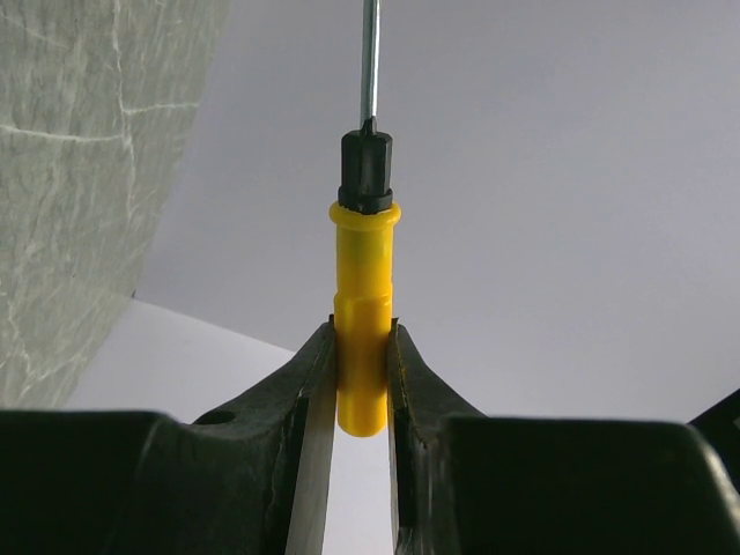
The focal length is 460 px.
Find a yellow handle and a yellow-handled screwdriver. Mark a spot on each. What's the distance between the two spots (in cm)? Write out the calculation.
Yellow handle: at (363, 300), depth ≈ 12.6 cm
Yellow-handled screwdriver: at (365, 213), depth ≈ 11.6 cm
Difference across the image ≈ 2.3 cm
Depth difference = 12.6 − 11.6 = 1.0 cm
Distance = √(difference across the image² + depth difference²) = √(2.3² + 1.0²) = 2.5 cm
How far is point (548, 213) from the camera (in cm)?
70.7
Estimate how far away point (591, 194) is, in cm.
69.0
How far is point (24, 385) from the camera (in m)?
0.355
